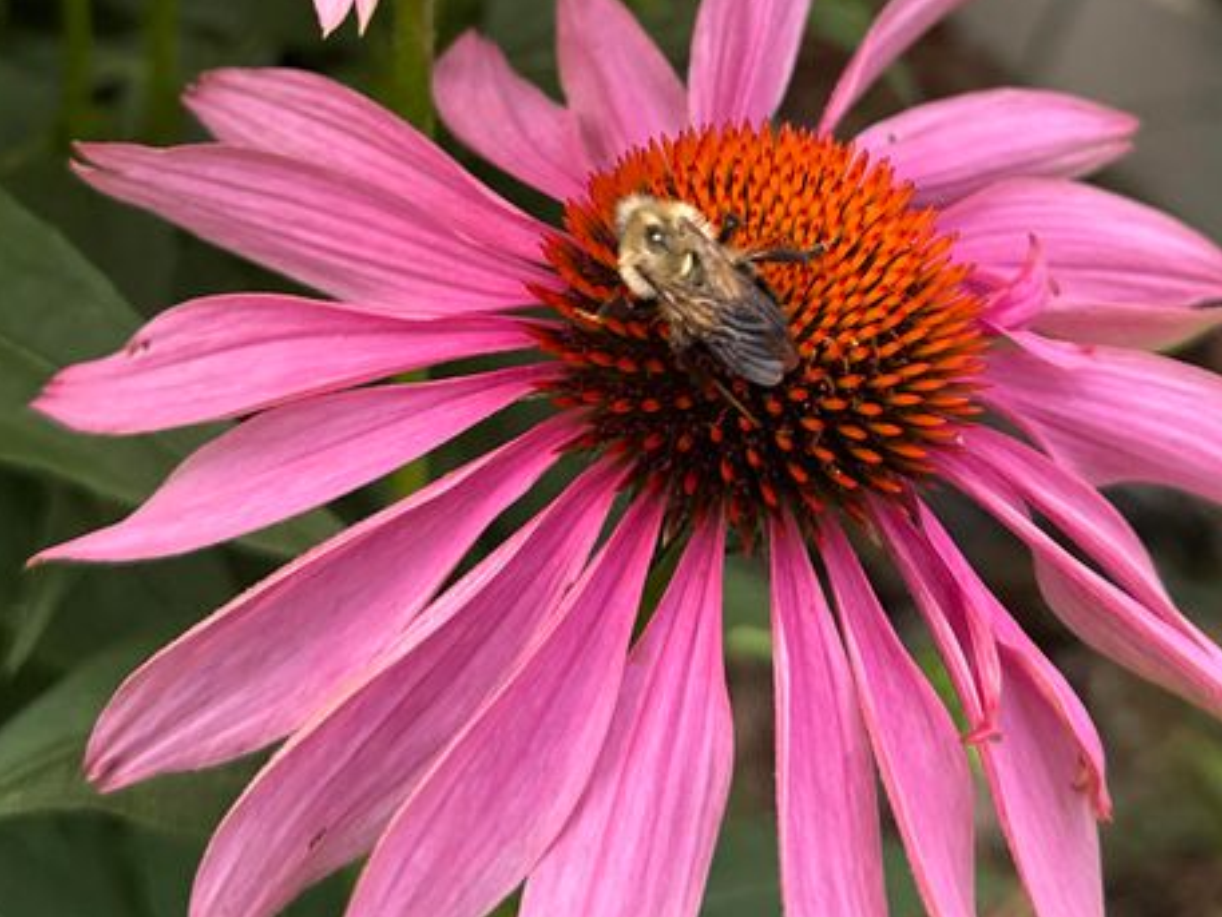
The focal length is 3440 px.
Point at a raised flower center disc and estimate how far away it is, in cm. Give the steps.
Pixel: (832, 314)
Endpoints: (552, 268), (980, 388)
Span in pixels = √((980 - 552)² + (388 - 268)²) = 445 px
True span ≈ 3.5 cm
Depth = focal length × true span / span in pixels = 3440 × 3.5 / 445 = 27.1 cm
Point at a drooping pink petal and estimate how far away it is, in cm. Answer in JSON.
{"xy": [832, 859], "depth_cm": 25.5}
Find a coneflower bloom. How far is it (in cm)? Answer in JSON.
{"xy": [659, 498], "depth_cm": 27.2}
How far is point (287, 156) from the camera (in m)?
0.27
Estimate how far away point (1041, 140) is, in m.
0.31
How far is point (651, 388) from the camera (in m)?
0.27
